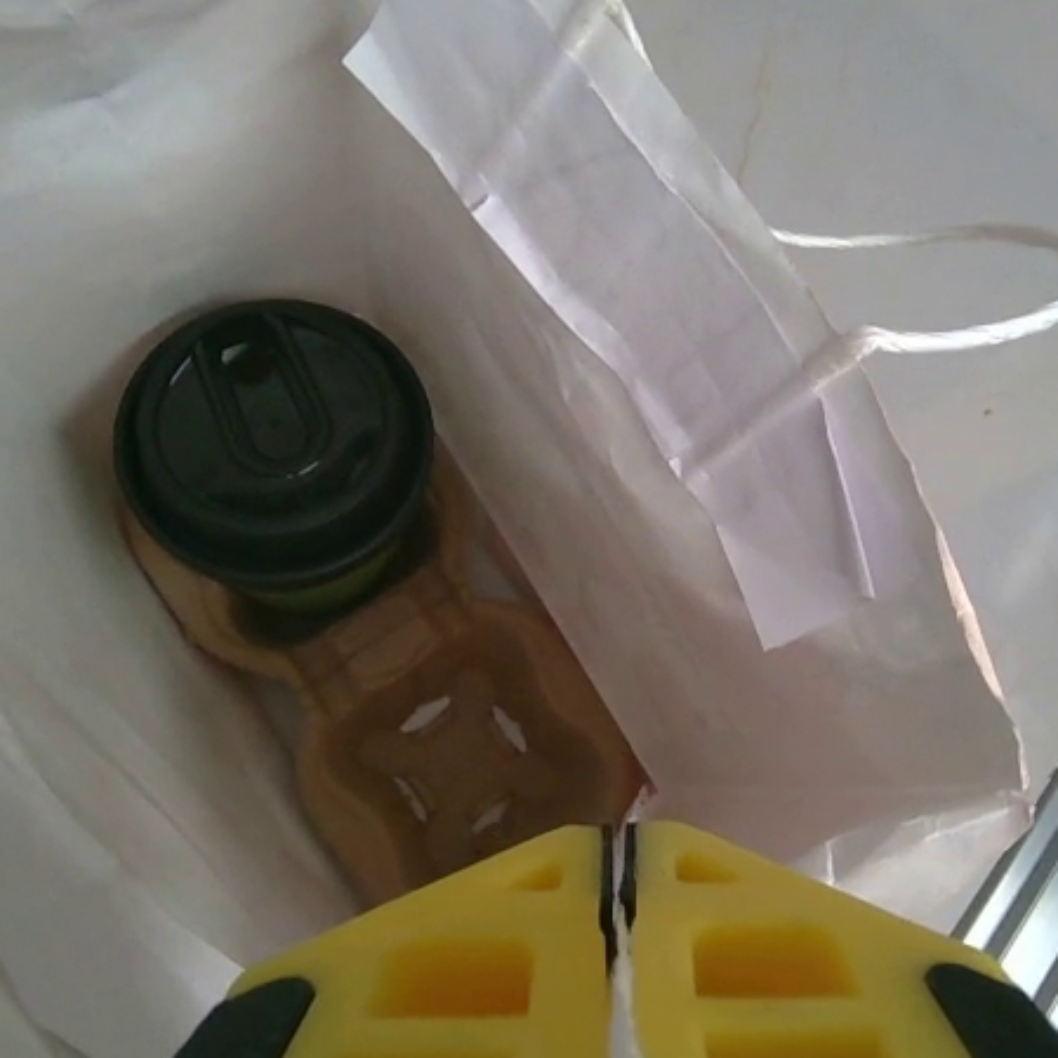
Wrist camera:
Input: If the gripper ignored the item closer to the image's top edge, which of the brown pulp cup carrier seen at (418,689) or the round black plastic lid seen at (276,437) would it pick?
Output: the brown pulp cup carrier
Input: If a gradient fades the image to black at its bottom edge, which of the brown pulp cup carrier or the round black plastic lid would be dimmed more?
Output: the brown pulp cup carrier
